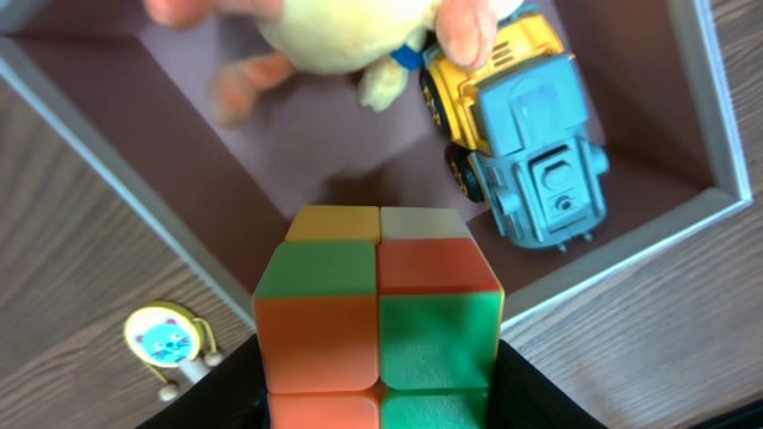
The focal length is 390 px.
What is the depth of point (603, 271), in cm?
15.9
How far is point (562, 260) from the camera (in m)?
0.17
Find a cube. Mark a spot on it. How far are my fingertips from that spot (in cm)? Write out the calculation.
Where the fingertips would meet: pixel (378, 353), depth ≈ 9.5 cm
Cube: pixel (316, 315), depth ≈ 7.4 cm
Ahead = object depth - fingertip depth = 7.4 - 9.5 = -2.1 cm
Right of the fingertips ≈ -1.2 cm
Down from the fingertips ≈ -1.5 cm
Total distance = √(ahead² + right² + down²) = √((-2.1)² + (-1.2)² + (-1.5)²) = 2.8 cm
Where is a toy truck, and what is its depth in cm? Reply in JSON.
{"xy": [528, 165], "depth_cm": 16.0}
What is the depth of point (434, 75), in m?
0.17
